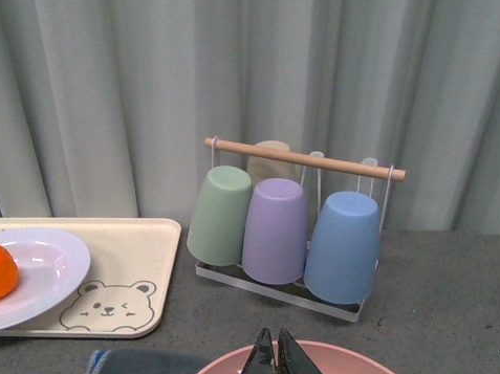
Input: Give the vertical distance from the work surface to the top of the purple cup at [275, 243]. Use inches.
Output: 6.5
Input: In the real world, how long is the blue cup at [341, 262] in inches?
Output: 4.8
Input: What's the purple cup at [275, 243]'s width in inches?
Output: 2.7
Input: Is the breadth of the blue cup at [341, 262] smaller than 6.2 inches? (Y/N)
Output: Y
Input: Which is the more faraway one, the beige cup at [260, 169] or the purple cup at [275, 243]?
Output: beige cup
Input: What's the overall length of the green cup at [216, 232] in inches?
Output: 4.8
